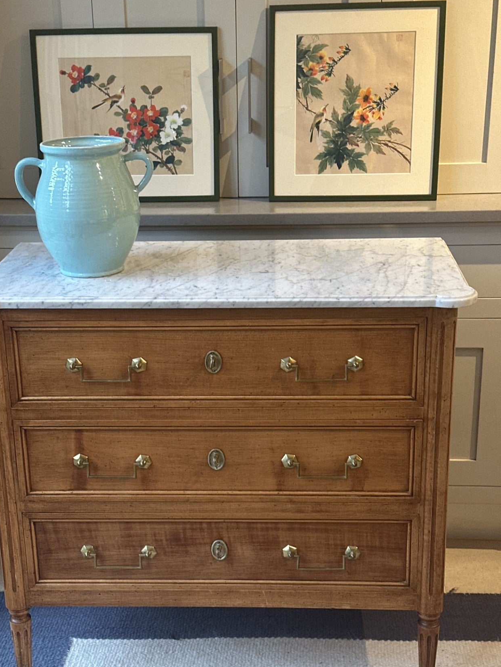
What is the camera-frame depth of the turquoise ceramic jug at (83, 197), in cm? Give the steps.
Edges: (83, 135), (83, 277)
Actual size across the line of sight ≈ 29.1 cm
Size in pixels = 277 - 135 = 142 px
Focal length ≈ 840 px
Depth = focal length × actual size / size in pixels = 840 × 29.1 / 142 = 172.1 cm
